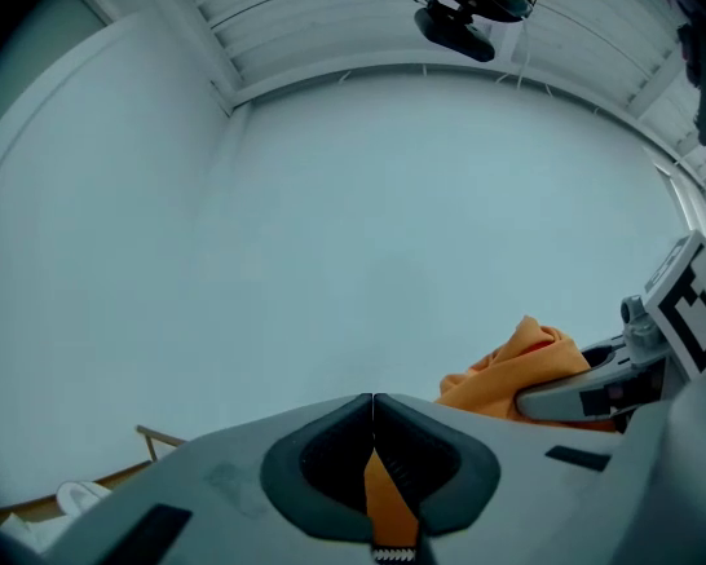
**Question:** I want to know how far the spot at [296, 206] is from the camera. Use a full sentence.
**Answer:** The camera is separated from the spot at [296, 206] by 0.800 m.

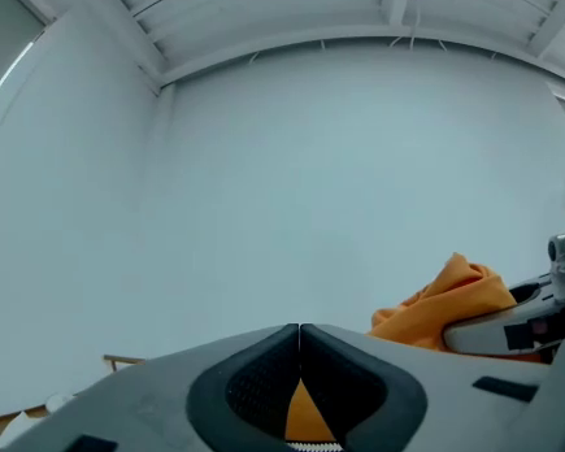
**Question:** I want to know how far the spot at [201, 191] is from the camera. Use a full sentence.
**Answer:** The camera is separated from the spot at [201, 191] by 1.080 m.

